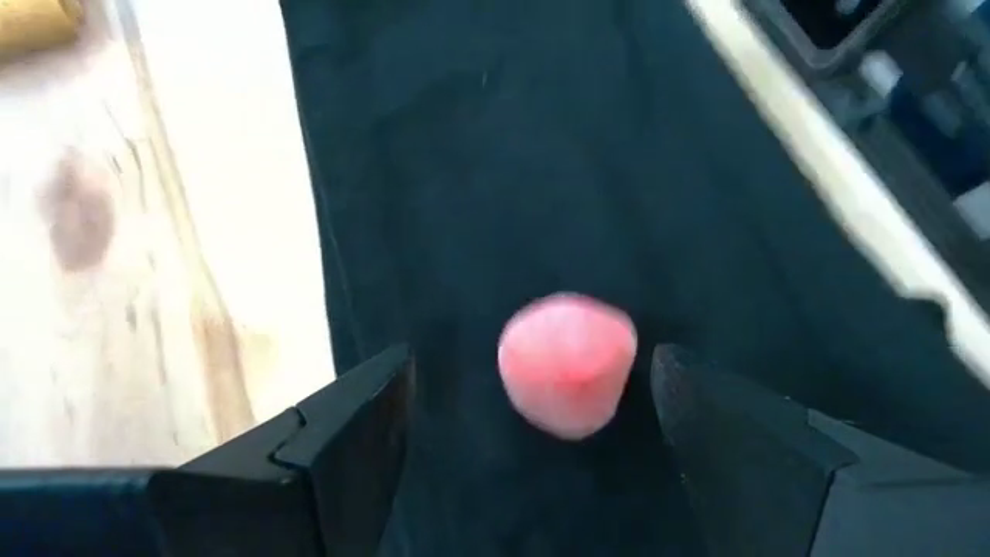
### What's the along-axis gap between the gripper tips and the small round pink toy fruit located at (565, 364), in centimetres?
0.8

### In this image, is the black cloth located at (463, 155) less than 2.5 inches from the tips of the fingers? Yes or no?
No

